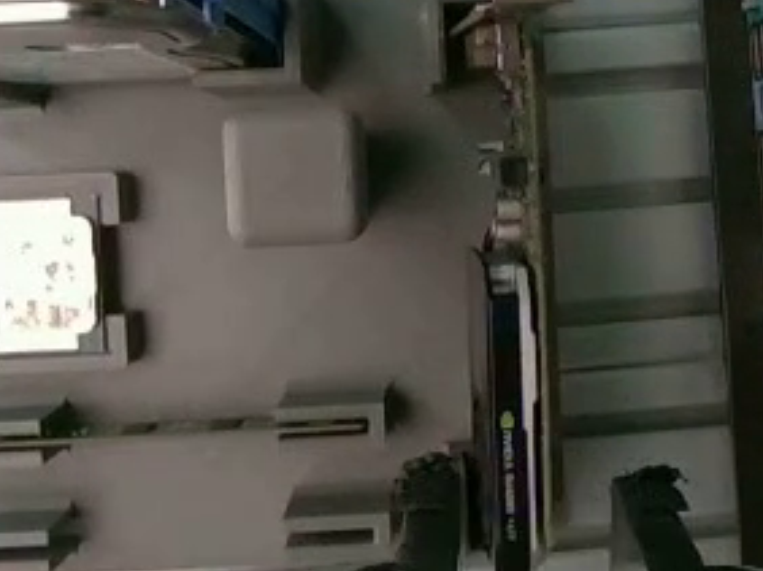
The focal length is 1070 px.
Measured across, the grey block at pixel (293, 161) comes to 29 mm.
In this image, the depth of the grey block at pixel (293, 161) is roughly 223 mm.
